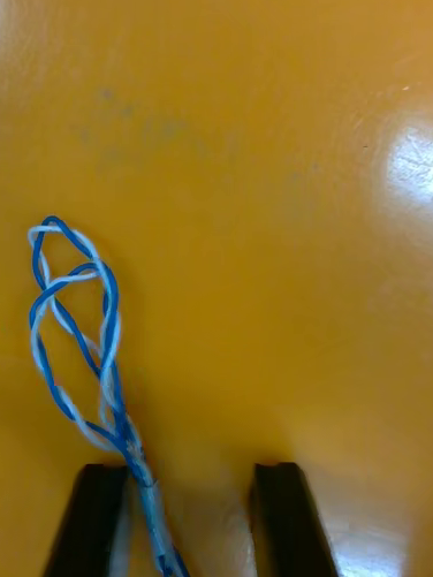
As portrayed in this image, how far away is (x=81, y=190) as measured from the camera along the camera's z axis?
85 mm

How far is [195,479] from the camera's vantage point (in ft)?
0.34

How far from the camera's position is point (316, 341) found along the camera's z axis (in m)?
0.10

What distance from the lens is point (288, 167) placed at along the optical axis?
0.09 metres

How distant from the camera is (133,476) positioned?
0.337ft

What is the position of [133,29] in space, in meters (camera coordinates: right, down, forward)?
(-0.015, -0.047, 0.079)

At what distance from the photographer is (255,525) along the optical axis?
0.332 feet

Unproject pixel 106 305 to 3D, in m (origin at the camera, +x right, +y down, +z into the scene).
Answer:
(-0.022, 0.003, 0.092)

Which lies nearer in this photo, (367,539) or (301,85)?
(301,85)

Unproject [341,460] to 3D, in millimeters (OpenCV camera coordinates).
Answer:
(28, 38, 106)

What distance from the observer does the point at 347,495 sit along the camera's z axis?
0.357 feet

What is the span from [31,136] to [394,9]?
7.2cm

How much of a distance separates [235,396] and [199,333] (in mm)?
16

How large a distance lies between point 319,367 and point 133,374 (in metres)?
0.04

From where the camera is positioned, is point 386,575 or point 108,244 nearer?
point 108,244

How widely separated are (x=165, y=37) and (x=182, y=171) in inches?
0.96

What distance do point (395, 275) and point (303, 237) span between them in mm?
21

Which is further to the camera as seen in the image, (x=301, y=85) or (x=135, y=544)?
(x=135, y=544)

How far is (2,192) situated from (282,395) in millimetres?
71

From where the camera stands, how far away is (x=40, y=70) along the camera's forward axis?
0.08m

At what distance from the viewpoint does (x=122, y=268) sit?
0.296 ft
